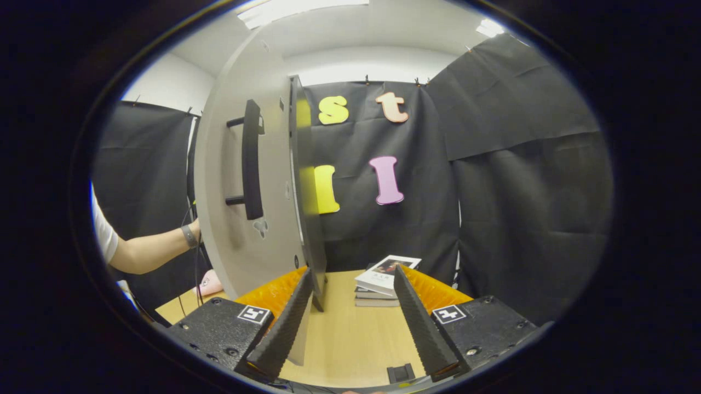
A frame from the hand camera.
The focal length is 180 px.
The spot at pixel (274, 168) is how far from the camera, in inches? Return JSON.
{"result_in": 11.9}
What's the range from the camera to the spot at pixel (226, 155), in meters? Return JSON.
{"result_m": 0.138}
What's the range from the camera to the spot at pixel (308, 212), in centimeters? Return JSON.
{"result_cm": 50.6}
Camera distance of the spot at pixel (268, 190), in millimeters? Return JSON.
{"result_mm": 262}
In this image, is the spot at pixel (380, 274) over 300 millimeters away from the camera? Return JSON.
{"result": true}
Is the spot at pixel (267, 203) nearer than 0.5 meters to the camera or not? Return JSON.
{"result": true}
